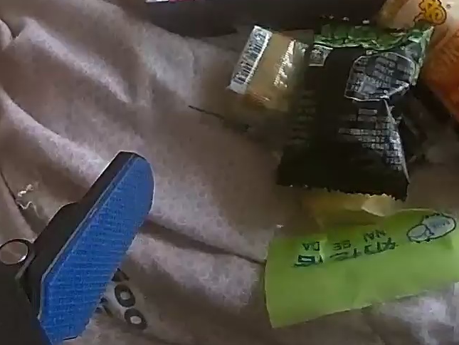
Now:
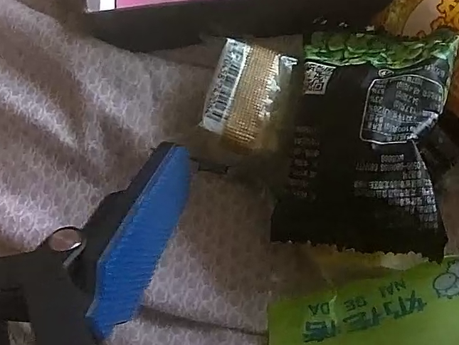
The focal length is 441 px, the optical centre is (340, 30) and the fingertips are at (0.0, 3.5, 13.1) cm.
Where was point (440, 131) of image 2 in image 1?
[421, 106]
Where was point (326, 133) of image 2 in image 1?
[321, 95]
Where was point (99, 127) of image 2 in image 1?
[150, 90]
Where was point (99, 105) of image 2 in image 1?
[151, 73]
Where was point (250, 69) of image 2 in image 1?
[270, 49]
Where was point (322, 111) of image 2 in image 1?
[320, 78]
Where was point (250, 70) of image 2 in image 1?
[270, 49]
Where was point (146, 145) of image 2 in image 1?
[185, 106]
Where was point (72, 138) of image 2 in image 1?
[127, 97]
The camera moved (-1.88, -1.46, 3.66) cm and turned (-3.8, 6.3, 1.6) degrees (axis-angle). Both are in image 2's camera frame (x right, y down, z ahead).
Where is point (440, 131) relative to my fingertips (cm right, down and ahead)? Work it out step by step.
Match in image 1: (421, 106)
Lens distortion: small
With the camera's turn undone = (421, 106) rotated by (3.8, -6.3, -1.6) degrees = (373, 74)
Parallax in x = 373 - 440 = -67 px
Pixels from centre = 373 - 340 = 33 px
Depth = (focal length * move right - pixels from centre * move ahead) / parallax = (441 * (-1.88) - 33 * 3.66) / (-67) = (-829.08 - 120.78) / (-67) = -949.86 / (-67) = 14.2 cm
Right of the camera ~ 3.4 cm
Down from the camera ~ 3.4 cm
Offset = (right, down, depth) - fingertips = (3.4, 3.4, 14.2) - (0.0, 3.5, 13.1) = (3.4, -0.1, 1.1) cm
Between the fingers? maybe
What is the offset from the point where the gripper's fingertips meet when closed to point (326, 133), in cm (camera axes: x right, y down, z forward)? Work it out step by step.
Match in image 1: (321, 95)
Lens distortion: small
With the camera's turn undone = (321, 95) rotated by (3.8, -6.3, -1.6) degrees = (274, 67)
Parallax in y = 67 - 133 = -66 px
Pixels from centre = 67 - 30 = 37 px
Depth = (focal length * move down - pixels from centre * move ahead) / parallax = (441 * (-1.46) - 37 * 3.66) / (-66) = (-643.86 - 135.42) / (-66) = -779.28 / (-66) = 11.8 cm
Right of the camera = (x - centre x) * depth / focal length = (326 - 340) * 11.8 / 441 = -0.4 cm
Down from the camera = (y - centre y) * depth / focal length = (133 - 30) * 11.8 / 441 = 2.8 cm
Offset = (right, down, depth) - fingertips = (-0.4, 2.8, 11.8) - (0.0, 3.5, 13.1) = (-0.4, -0.7, -1.3) cm
Between the fingers? yes
